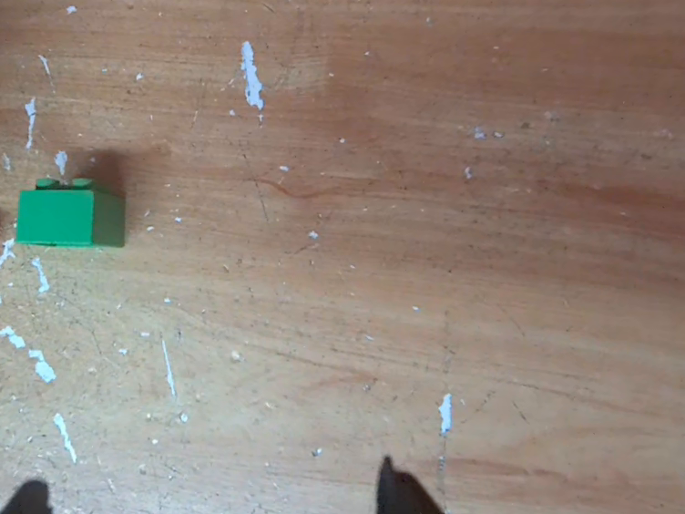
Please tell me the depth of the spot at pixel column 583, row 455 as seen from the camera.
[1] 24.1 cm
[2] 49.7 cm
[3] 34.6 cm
1

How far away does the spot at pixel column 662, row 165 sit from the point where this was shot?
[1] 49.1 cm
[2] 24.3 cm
2

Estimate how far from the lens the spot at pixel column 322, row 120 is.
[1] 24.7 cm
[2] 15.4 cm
1

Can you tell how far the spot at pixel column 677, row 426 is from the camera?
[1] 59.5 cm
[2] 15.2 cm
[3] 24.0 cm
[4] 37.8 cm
3

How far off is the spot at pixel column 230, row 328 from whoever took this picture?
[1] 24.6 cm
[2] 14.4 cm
1

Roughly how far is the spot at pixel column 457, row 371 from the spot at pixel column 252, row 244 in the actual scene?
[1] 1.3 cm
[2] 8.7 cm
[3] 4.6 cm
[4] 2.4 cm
2

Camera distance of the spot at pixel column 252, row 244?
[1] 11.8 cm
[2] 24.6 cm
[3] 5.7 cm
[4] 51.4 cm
2

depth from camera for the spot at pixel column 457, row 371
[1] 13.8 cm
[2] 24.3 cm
2

